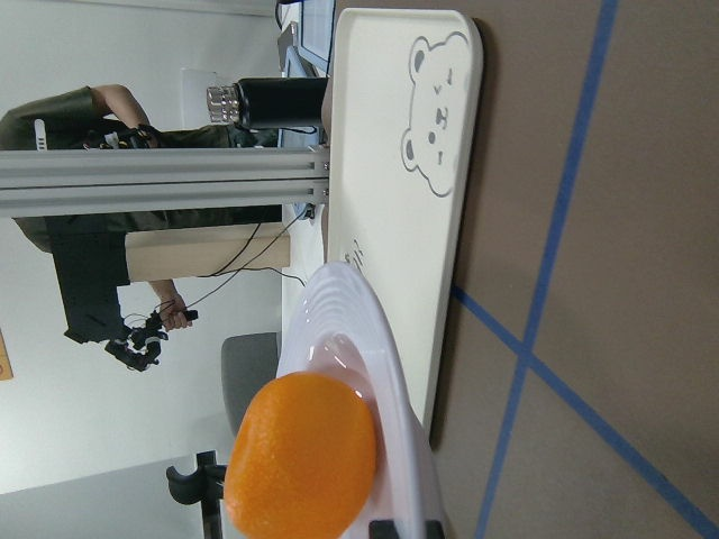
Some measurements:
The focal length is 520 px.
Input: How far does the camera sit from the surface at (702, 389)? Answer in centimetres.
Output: approximately 21.8 cm
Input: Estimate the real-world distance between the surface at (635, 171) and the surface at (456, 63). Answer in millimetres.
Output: approximately 168 mm
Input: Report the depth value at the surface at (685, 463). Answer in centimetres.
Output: approximately 22.8 cm
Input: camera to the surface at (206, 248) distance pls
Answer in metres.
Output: approximately 1.302 m
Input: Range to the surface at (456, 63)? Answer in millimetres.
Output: approximately 362 mm
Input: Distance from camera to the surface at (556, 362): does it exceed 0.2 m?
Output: yes
